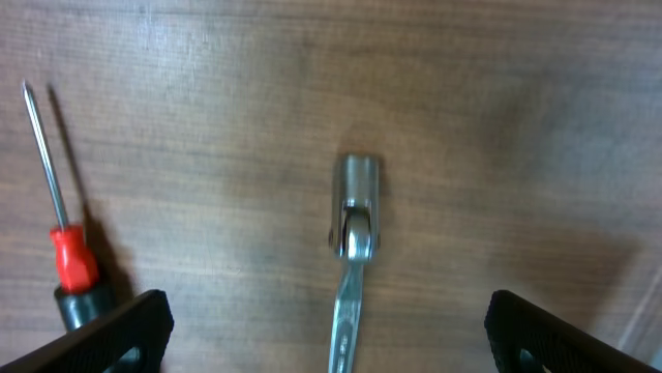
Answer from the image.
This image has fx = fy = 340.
Would it be a mistake to describe the wrench at pixel 356,207 as being to the left of the red-handled screwdriver at pixel 71,254 in this photo?
[A] no
[B] yes
[B] yes

If you removed whichever of the red-handled screwdriver at pixel 71,254 or the wrench at pixel 356,207 is further left in the image, which would remain?
[A] the red-handled screwdriver
[B] the wrench
[B] the wrench

